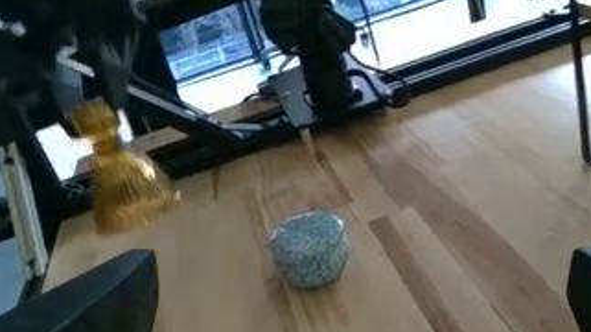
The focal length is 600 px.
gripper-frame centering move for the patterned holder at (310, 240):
left: 1.9 centimeters, down: 16.2 centimeters
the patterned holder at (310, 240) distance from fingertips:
36.6 centimeters
